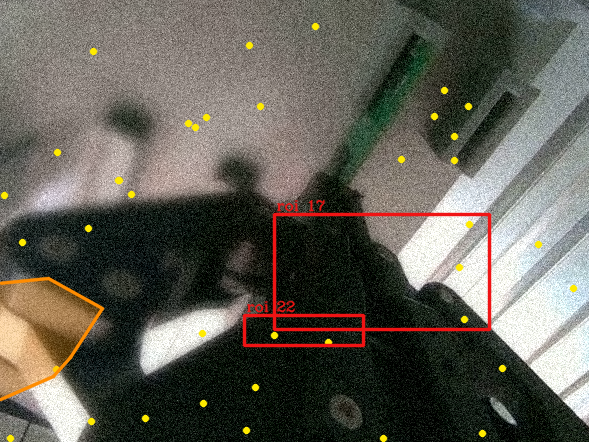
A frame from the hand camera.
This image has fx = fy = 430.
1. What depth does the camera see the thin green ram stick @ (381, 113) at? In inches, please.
~6 inches
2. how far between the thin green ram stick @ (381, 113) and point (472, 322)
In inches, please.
~3 inches
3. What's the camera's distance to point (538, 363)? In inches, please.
~10 inches
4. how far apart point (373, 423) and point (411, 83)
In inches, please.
~4 inches
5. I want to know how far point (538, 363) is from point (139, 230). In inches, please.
~10 inches
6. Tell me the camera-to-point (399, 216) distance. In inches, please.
~8 inches
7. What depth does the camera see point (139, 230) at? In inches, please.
~4 inches
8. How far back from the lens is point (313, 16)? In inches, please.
~6 inches
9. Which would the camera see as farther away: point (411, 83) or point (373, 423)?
point (411, 83)
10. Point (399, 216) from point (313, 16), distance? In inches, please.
~4 inches
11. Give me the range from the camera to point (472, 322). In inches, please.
~4 inches
